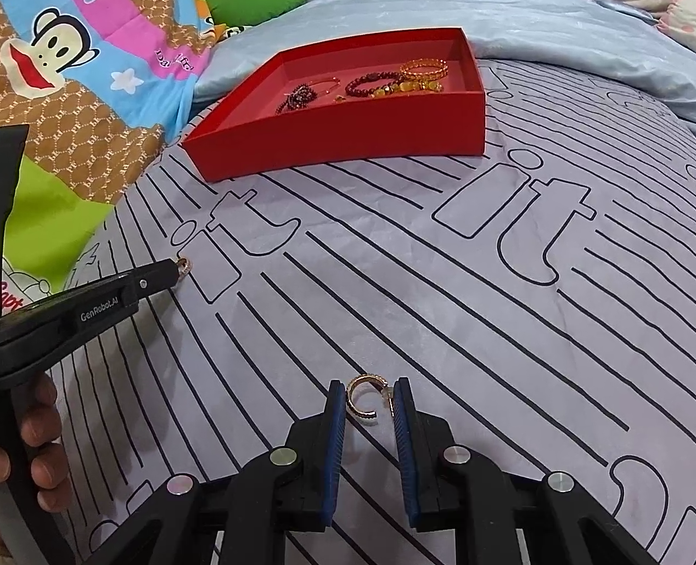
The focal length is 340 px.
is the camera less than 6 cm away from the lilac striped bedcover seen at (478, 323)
no
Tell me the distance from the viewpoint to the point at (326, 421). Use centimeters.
about 9.3 cm
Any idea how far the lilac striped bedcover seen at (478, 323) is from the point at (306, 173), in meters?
about 0.170 m
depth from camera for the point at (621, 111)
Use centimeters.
about 22.7 cm
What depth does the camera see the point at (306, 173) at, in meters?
about 0.248 m
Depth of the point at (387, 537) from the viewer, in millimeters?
about 103 mm
